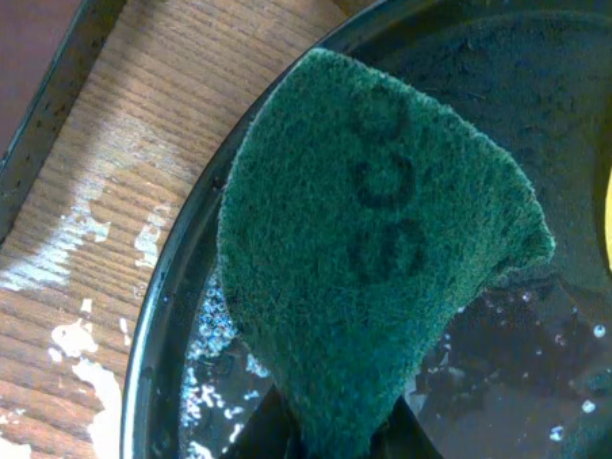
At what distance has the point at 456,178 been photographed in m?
0.069

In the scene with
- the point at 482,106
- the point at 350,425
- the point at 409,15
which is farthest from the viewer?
the point at 482,106

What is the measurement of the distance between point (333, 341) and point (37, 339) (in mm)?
130

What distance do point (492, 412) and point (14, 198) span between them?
0.198 m

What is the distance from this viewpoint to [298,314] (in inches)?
2.73

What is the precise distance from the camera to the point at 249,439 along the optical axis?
0.066 metres

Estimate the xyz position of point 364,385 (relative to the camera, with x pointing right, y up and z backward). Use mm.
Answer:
(9, -24, -67)

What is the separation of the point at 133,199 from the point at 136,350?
0.167ft

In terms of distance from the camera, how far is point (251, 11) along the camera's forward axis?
157 mm

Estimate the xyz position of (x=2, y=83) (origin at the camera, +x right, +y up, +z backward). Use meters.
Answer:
(-0.096, 0.046, -0.143)

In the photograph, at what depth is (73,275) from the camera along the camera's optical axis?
6.07 inches

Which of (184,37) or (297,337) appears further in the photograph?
(184,37)

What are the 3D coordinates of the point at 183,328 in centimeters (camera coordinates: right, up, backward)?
(-4.1, -3.3, -14.9)

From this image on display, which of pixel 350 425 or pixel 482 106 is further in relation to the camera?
pixel 482 106

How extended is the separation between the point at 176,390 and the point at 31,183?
3.30 inches

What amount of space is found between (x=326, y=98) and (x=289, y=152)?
10 mm

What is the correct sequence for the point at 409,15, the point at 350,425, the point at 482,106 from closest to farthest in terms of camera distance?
the point at 350,425, the point at 409,15, the point at 482,106

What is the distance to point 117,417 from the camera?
0.161m

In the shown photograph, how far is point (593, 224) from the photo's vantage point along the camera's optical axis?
0.186 metres

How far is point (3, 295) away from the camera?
15.1 centimetres

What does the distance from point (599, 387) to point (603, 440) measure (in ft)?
0.088

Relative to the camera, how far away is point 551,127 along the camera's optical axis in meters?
0.177
